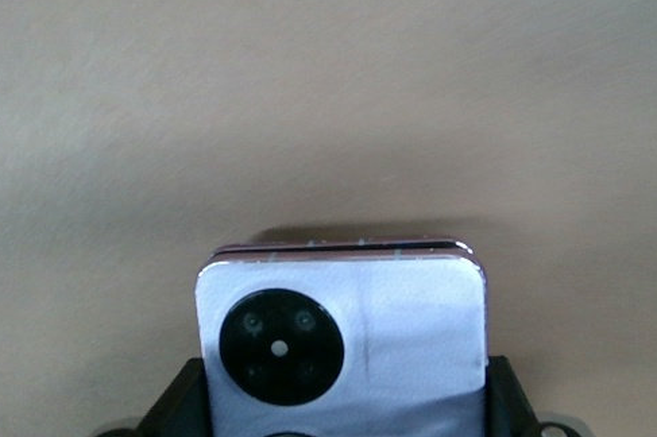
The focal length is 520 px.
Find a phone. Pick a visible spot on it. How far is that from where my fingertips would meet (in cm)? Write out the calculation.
Where the fingertips would meet: at (349, 371), depth ≈ 16.4 cm
Phone: at (346, 354), depth ≈ 12.6 cm
Forward = object depth − fingertip depth = 12.6 − 16.4 = -3.8 cm
Right of the fingertips ≈ 0.2 cm
Down from the fingertips ≈ -1.8 cm
Straight-line distance = √(forward² + right² + down²) = √((-3.8)² + 0.2² + (-1.8)²) = 4.2 cm
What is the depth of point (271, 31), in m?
0.140
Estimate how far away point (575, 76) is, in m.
0.141
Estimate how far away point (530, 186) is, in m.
0.147
